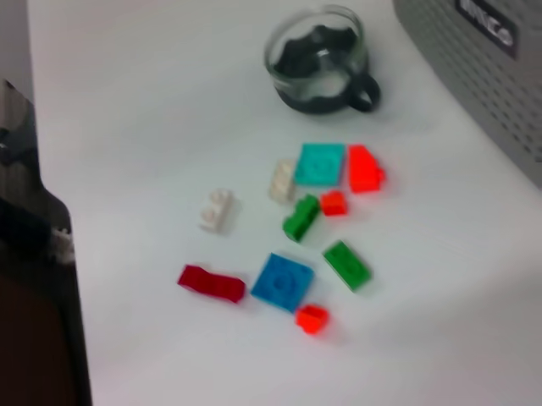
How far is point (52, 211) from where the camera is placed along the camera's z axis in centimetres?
157.7

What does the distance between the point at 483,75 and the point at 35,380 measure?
1.09m

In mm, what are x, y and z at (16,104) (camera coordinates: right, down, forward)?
(-917, -359, 1830)

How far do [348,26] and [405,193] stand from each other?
141 millimetres

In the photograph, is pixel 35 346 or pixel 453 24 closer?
pixel 453 24

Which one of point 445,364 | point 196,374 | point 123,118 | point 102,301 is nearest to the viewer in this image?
point 445,364

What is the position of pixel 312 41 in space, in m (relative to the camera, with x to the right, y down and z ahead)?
(0.029, -0.131, 0.407)

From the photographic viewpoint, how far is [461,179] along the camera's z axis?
1.106 feet

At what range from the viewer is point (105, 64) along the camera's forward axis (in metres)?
0.52

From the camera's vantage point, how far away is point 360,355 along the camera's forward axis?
303 mm

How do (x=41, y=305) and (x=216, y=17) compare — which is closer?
(x=216, y=17)

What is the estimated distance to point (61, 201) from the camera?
1.474 ft

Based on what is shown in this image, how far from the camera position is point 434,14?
31.8 cm

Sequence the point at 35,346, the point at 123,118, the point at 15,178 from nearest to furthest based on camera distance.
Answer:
the point at 123,118 → the point at 35,346 → the point at 15,178

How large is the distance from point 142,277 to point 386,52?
25.7 centimetres

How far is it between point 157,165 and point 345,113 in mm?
161

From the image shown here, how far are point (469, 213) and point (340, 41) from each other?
17.0cm

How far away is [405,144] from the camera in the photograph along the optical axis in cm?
36.4

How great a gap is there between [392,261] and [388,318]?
0.120 ft

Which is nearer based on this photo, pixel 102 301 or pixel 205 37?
pixel 102 301

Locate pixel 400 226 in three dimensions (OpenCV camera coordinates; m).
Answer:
(0.081, 0.013, 0.335)

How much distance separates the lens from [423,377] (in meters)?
0.29

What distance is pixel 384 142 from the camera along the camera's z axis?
1.214ft
